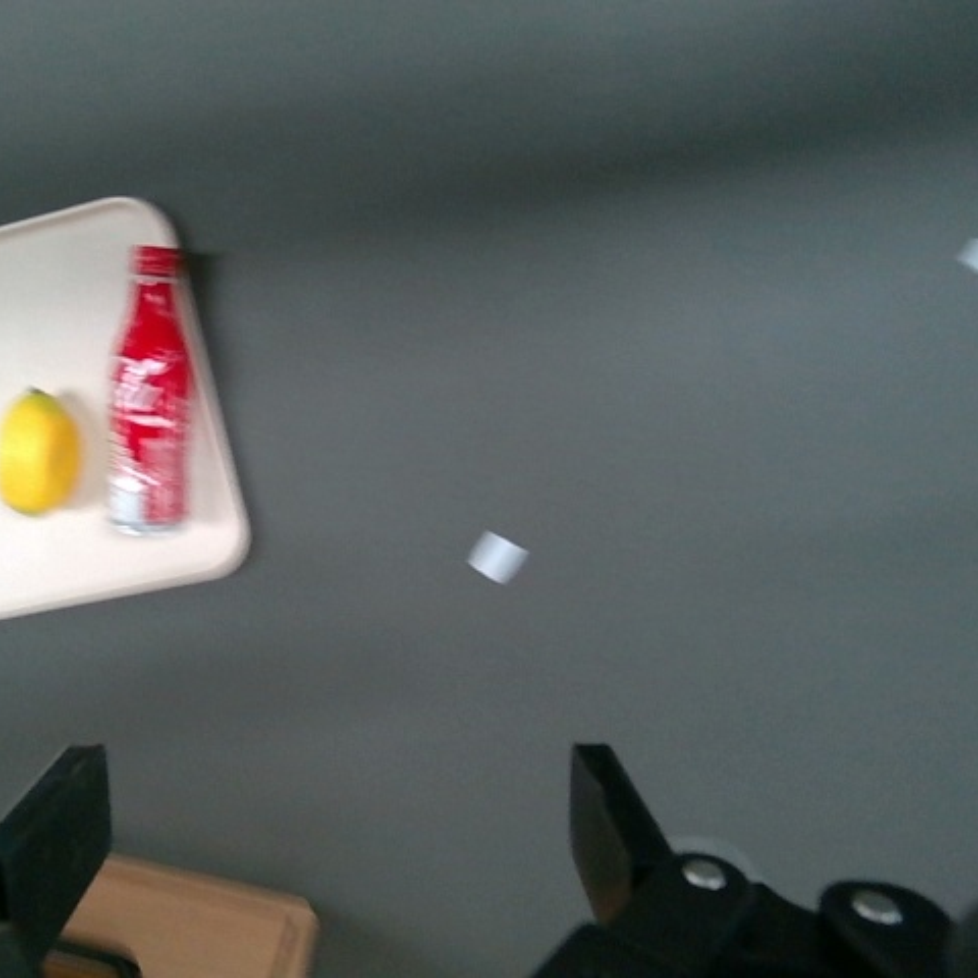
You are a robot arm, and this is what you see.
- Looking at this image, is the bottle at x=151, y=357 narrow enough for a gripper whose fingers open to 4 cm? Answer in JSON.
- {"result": false}
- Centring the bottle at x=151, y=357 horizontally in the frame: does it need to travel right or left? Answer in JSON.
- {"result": "right"}
